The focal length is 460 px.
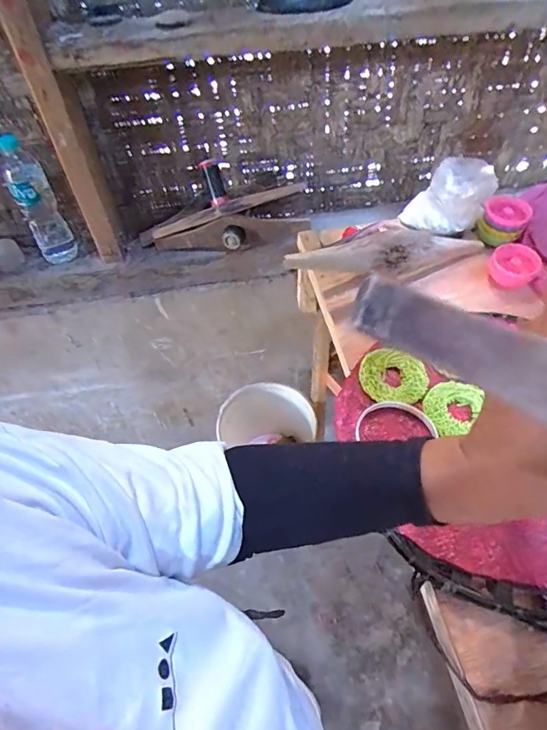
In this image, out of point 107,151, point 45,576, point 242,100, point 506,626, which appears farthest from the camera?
point 107,151

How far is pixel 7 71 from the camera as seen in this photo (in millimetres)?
758

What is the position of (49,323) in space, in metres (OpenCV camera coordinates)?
(-0.470, -0.086, 0.969)

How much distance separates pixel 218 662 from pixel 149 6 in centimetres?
88.2

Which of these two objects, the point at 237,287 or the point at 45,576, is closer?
the point at 45,576

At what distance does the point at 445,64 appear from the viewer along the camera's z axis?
2.662 ft

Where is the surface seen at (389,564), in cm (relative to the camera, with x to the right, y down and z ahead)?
(32.3, 55.3, 127.4)

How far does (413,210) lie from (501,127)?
13.33 inches

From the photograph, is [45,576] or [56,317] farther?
[56,317]

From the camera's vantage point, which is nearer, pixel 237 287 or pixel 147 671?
pixel 147 671

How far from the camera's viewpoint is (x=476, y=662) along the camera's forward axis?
399mm

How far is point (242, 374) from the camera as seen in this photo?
1.167m

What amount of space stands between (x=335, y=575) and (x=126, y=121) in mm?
1220

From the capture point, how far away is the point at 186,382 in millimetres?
1152

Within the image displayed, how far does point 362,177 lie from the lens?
0.938m

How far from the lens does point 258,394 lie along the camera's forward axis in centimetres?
112.9

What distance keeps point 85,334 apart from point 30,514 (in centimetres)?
83.3

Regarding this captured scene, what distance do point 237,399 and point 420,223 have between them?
597mm

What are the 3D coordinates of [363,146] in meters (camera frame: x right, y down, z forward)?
(0.172, -0.416, 0.890)

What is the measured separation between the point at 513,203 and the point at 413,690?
109.8 cm

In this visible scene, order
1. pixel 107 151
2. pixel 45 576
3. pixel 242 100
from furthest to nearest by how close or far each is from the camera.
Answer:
pixel 107 151 > pixel 242 100 > pixel 45 576

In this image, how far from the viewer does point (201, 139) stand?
861mm

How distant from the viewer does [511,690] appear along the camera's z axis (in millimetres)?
382
